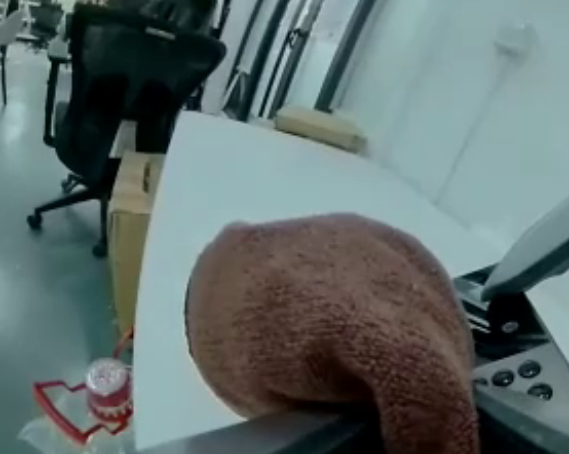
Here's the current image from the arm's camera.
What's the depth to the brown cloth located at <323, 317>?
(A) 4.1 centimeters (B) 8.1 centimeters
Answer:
B
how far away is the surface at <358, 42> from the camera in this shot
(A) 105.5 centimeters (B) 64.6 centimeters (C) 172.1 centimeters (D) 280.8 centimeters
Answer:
C
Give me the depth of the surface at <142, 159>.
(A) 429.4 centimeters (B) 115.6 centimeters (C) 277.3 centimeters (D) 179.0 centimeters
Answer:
B
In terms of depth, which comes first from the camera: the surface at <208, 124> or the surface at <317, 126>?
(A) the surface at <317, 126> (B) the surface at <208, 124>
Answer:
B
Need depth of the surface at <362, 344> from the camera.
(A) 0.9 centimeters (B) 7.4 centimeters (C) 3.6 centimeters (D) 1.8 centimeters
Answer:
B
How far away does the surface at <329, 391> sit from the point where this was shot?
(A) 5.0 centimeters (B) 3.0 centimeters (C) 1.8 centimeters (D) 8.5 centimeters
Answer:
D
